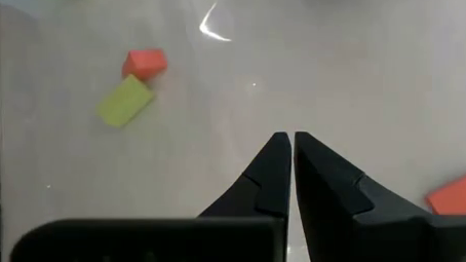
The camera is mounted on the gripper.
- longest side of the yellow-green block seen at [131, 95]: 6 centimeters.
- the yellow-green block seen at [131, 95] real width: 4 centimeters.
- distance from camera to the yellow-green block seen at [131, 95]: 40 centimeters.
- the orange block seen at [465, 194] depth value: 32 centimeters.
